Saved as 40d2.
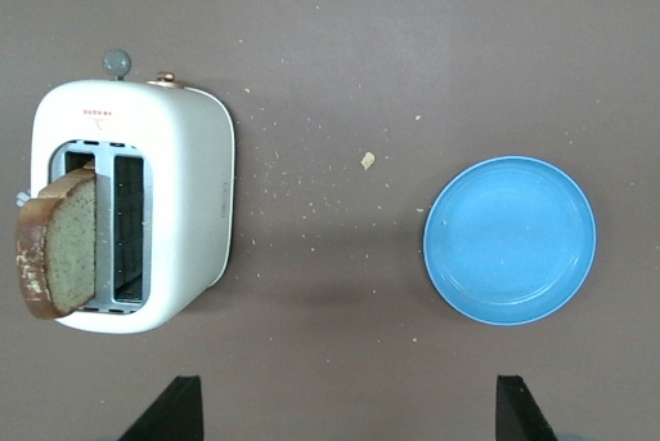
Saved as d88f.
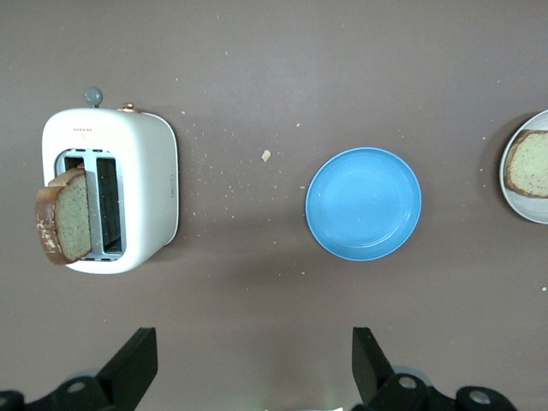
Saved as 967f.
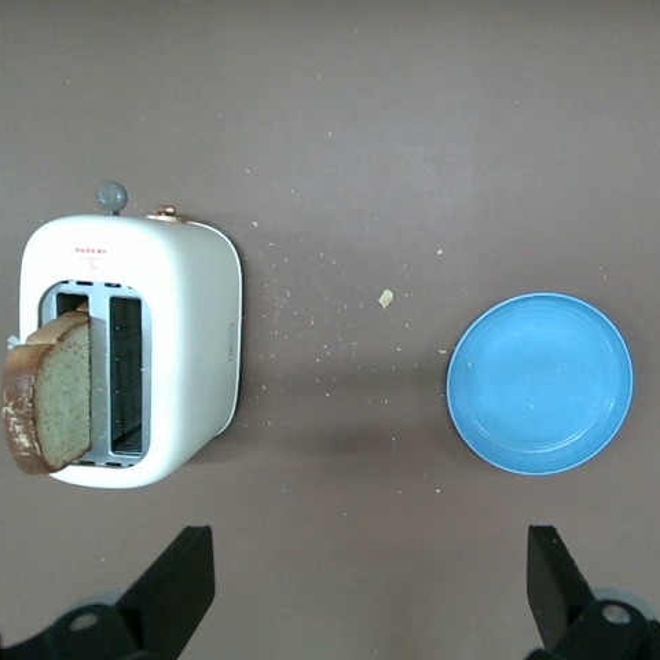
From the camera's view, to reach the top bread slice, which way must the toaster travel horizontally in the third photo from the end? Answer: left
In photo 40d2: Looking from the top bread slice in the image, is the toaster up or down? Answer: up
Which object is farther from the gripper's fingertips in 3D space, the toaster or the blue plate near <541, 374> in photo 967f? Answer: the blue plate
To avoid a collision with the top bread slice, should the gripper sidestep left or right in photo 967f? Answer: right
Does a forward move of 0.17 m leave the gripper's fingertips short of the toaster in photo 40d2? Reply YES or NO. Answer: YES
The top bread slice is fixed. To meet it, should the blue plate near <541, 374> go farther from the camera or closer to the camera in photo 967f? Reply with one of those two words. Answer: closer
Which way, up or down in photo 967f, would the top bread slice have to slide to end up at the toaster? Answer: up
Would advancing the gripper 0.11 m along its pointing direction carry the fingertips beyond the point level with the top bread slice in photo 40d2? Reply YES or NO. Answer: NO
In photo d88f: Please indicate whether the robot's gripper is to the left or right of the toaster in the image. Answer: right
